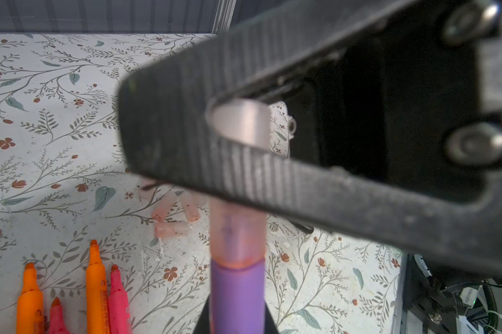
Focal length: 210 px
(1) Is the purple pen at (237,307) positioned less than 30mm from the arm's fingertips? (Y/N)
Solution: N.
